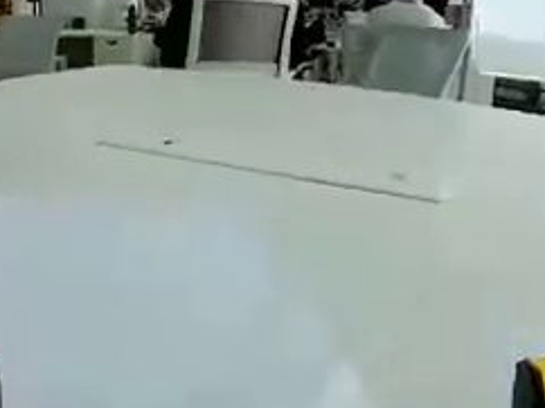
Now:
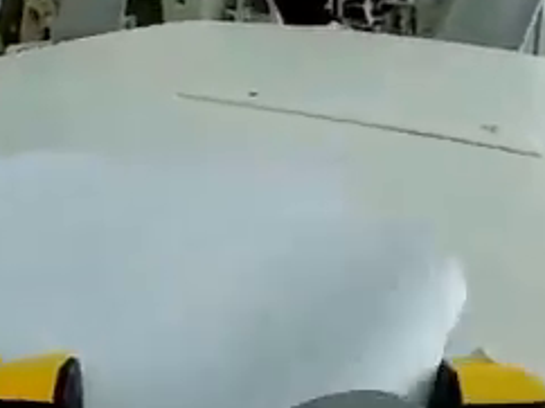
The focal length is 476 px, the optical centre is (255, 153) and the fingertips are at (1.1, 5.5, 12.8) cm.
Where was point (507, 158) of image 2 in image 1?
[417, 206]
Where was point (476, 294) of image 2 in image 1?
[379, 345]
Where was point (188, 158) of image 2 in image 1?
[102, 205]
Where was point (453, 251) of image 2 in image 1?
[356, 302]
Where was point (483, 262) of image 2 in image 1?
[385, 309]
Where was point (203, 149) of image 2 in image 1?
[117, 197]
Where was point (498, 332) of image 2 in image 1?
[412, 379]
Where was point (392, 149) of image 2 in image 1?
[302, 199]
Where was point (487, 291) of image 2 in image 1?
[392, 343]
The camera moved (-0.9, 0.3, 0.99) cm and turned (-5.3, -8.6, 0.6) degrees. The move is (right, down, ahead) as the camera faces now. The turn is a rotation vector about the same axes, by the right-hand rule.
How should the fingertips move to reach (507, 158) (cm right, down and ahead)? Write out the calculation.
In image 1: (417, 206)
Lens distortion: too large to triangulate
Depth by eye ~ 27.9 cm
Right of the camera ~ 16.4 cm
Down from the camera ~ 0.3 cm
Offset = (right, down, depth) - fingertips = (16.4, 0.3, 27.9) - (1.1, 5.5, 12.8) = (15.3, -5.2, 15.1) cm
Between the fingers? no
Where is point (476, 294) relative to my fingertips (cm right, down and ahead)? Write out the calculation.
In image 1: (379, 345)
Lens distortion: too large to triangulate
Depth by eye ~ 15.5 cm
Right of the camera ~ 8.1 cm
Down from the camera ~ 5.1 cm
Offset = (right, down, depth) - fingertips = (8.1, 5.1, 15.5) - (1.1, 5.5, 12.8) = (7.0, -0.4, 2.7) cm
Between the fingers? no
